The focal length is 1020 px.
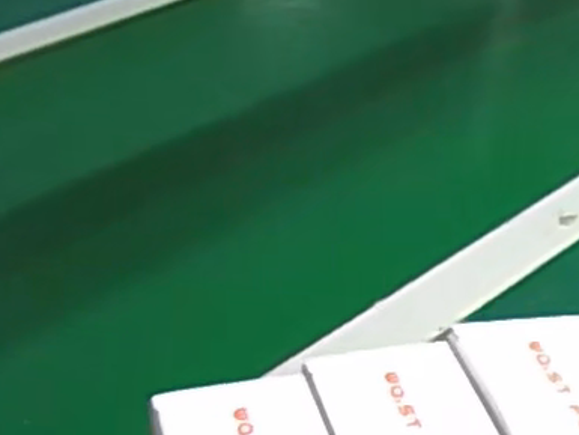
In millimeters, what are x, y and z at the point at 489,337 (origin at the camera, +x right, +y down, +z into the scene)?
(84, 51, 429)

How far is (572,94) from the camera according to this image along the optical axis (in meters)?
1.26

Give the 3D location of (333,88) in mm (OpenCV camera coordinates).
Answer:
(51, -153, 1242)

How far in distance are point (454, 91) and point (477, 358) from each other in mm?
934

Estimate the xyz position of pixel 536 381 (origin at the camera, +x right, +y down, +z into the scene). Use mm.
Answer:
(98, 66, 409)

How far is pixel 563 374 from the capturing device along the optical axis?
413 mm

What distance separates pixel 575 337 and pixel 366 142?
33.24 inches

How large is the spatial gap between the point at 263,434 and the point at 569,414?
0.390 feet

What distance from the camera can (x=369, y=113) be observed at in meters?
1.27

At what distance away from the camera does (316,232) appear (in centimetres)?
123.2

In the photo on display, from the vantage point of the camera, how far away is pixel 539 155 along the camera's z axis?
1.30 meters

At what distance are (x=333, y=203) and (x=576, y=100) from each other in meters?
0.32

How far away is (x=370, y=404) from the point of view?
394 mm

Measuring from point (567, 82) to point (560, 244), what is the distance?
25.81 inches

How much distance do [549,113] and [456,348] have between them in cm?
91.0

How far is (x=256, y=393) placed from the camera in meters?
0.40

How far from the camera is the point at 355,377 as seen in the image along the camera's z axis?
16.05 inches

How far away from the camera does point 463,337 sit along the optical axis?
1.405 ft
